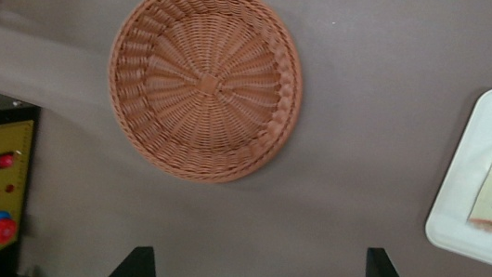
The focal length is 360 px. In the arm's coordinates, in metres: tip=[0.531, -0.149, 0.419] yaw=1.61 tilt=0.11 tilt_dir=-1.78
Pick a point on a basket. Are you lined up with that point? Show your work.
Basket: pixel (206, 74)
Spot straight below the gripper: (310, 133)
Gap right in the image ≈ -0.160 m
Gap up in the image ≈ 0.095 m
Image right, in the arm's axes = (cos(yaw), sin(yaw)) = (cos(1.61), sin(1.61)) = (-0.039, 0.999)
Image up, in the arm's axes = (-sin(yaw), cos(yaw)) = (-0.999, -0.039)
Move = gap right × image right + gap up × image up = -0.160 × (-0.039, 0.999) + 0.095 × (-0.999, -0.039) = (-0.089, -0.164) m
New position = tip + move = (0.531, -0.149) + (-0.089, -0.164) = (0.442, -0.313) m
Length of the move = √((-0.089)² + (-0.164)²) = 0.187 m
Lined up (within 0.02 m)? 0.187 ≥ 0.02, so no
